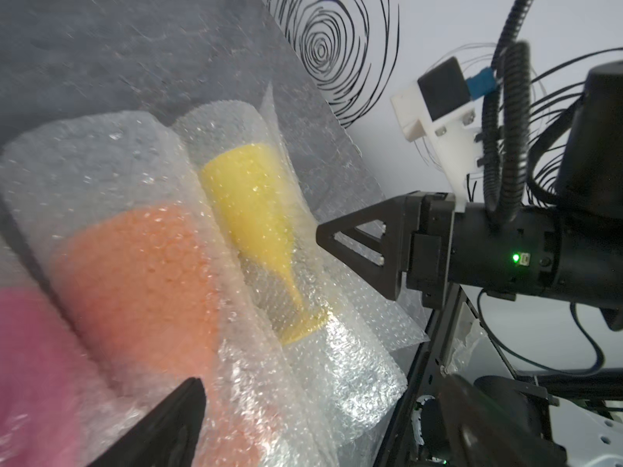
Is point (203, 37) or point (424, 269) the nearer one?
point (424, 269)

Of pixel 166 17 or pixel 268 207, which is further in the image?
pixel 166 17

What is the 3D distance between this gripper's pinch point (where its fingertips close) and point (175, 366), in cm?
10.6

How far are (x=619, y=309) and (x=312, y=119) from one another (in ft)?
1.329

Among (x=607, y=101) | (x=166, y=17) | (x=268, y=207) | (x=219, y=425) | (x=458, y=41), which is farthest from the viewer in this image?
(x=458, y=41)

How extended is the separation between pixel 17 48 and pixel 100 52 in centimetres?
5.8

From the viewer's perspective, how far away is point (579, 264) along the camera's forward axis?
0.445 feet

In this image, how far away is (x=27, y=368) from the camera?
5.10 inches

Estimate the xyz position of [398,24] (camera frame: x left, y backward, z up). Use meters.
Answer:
(-0.147, -0.434, 0.329)

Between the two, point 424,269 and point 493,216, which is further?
point 424,269

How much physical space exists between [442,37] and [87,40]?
46.1 centimetres

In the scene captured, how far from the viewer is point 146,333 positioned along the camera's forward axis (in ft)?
0.511

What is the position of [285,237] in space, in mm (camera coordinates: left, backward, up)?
(23, -235, -4)

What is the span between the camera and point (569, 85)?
0.343m

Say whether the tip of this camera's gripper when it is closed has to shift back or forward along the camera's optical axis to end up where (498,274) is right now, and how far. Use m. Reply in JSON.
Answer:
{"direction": "forward", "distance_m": 0.058}

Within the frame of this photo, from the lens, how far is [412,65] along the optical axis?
17.60 inches

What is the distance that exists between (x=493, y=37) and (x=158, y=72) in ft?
1.478

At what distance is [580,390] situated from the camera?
499 millimetres

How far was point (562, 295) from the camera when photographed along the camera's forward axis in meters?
0.145

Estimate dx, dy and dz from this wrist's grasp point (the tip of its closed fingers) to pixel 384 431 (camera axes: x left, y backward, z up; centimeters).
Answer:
(-8.6, -22.1, -17.7)

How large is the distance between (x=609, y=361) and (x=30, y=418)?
78.8 centimetres

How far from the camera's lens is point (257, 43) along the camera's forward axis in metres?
0.412

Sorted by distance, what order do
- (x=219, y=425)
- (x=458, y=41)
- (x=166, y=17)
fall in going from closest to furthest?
1. (x=219, y=425)
2. (x=166, y=17)
3. (x=458, y=41)

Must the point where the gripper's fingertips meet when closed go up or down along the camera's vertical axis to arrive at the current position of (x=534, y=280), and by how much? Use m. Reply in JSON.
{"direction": "up", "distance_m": 0.026}

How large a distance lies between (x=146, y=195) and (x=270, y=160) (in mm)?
120

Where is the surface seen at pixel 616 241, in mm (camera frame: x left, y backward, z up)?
(-162, -132, -4)

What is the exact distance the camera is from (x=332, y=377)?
0.218m
